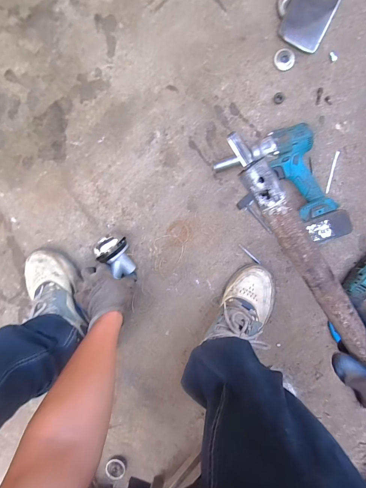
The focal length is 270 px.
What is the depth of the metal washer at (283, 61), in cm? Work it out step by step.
Endpoints: (284, 48), (284, 71)
Real size ≈ 5.0 cm
Apparent size = 71 - 48 = 23 px
Depth = focal length * real size / apparent size = 270 * 5.0 / 23 = 58.7 cm
